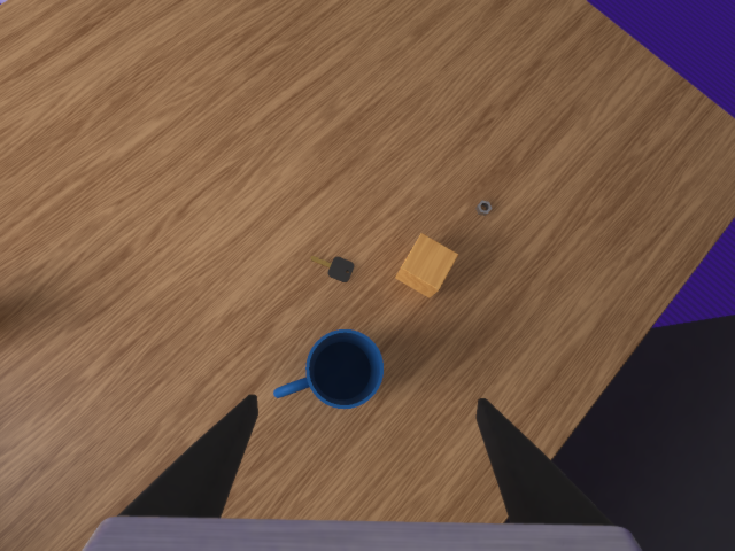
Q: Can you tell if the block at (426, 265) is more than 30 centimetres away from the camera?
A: yep
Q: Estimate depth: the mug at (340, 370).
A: 47.5 centimetres
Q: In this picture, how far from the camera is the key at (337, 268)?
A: 50.3 centimetres
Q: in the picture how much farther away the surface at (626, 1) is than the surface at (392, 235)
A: 102.2 centimetres
